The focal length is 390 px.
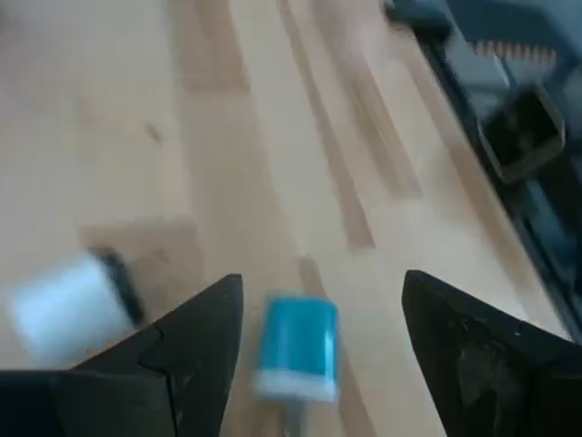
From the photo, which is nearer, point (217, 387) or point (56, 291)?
point (217, 387)

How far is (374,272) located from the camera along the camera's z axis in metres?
0.19

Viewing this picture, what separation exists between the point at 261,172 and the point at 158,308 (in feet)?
0.27

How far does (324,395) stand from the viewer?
0.428 ft

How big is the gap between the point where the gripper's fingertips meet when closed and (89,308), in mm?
76

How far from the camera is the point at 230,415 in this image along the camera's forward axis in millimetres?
147

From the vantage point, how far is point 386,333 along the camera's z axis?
7.09 inches

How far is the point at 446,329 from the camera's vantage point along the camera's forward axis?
0.268ft

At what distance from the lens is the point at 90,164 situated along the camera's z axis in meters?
0.18

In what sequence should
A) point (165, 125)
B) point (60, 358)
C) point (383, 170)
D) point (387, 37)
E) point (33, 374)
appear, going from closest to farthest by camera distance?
point (33, 374) < point (60, 358) < point (165, 125) < point (383, 170) < point (387, 37)

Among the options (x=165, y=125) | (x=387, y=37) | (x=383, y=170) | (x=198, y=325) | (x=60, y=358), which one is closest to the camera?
(x=198, y=325)

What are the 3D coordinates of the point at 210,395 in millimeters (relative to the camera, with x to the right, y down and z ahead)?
(-16, 34, 75)

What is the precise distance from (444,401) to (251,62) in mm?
210

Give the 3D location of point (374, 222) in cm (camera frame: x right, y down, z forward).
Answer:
(4.4, 0.2, 20.7)

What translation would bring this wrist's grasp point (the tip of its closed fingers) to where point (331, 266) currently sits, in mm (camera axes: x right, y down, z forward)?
(9, 3, 78)

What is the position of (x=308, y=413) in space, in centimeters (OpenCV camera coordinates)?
(0.7, 7.8, 15.5)

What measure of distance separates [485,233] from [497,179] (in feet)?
0.13

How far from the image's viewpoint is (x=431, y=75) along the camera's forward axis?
0.28 metres

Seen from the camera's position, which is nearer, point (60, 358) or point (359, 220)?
point (60, 358)

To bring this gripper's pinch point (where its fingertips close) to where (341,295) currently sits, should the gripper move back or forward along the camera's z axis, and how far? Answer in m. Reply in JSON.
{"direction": "forward", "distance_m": 0.073}

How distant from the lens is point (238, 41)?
0.790 ft

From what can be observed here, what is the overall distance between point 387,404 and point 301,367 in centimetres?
5.8

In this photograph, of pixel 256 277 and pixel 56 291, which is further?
pixel 256 277

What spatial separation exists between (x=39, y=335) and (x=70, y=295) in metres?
0.01

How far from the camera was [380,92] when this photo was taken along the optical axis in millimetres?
256

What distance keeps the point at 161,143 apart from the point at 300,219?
0.08 m

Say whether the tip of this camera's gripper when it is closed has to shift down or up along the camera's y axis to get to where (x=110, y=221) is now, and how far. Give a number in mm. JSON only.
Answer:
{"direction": "up", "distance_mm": 19}
